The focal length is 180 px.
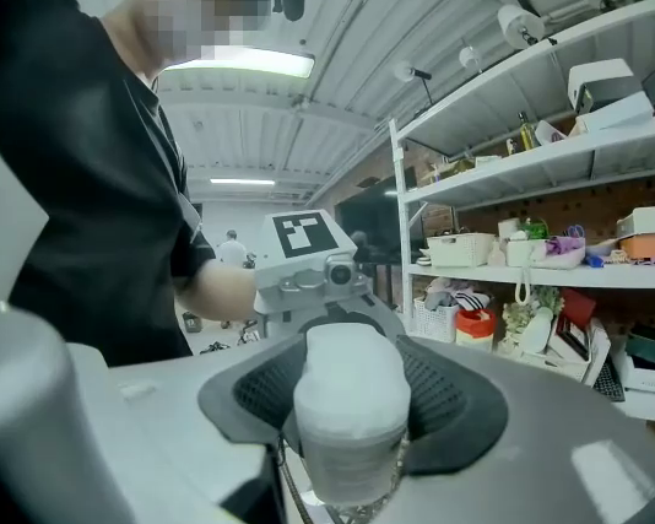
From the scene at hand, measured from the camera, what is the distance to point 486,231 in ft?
3.295

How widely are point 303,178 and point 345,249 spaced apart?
3.916 metres

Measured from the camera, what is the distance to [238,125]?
78.74 inches

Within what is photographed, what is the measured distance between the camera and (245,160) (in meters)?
2.957

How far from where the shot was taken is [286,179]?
3528mm

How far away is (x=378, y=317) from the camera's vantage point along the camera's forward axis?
0.154 meters

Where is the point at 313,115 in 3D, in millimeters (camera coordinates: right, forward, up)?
(-197, 1697, 1589)

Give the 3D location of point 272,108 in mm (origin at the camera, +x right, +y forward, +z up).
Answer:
(-611, 1541, 1555)

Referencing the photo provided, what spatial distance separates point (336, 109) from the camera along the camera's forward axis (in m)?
1.757

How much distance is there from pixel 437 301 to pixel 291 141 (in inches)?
112.46

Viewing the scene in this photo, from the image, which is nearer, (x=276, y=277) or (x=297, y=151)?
(x=276, y=277)

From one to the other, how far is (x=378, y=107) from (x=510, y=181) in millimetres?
1892

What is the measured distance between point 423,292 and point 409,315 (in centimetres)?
77.7

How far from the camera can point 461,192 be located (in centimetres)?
73.5

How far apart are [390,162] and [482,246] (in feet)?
5.509

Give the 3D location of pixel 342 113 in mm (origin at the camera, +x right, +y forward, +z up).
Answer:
(137, 1786, 1735)

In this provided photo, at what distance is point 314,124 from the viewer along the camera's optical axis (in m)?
2.109

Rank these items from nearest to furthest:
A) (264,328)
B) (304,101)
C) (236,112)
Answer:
(264,328) → (304,101) → (236,112)

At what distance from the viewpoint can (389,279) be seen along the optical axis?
5.352ft

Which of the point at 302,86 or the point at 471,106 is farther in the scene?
the point at 302,86

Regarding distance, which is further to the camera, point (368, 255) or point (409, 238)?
point (368, 255)

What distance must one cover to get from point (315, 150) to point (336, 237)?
3201mm

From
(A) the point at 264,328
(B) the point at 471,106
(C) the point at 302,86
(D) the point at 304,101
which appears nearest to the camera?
(A) the point at 264,328
